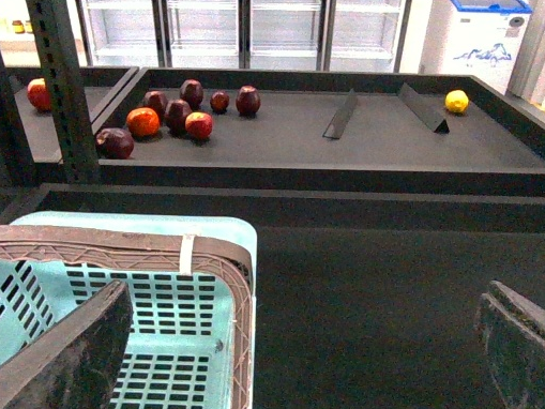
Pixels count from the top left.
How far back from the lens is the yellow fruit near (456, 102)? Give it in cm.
135.9 cm
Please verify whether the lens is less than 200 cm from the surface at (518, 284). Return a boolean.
true
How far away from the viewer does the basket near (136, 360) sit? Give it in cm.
53.6 cm
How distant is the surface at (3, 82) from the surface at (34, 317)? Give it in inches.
18.7 in
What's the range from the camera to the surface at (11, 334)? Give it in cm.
45.9 cm
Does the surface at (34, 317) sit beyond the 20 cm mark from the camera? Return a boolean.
true
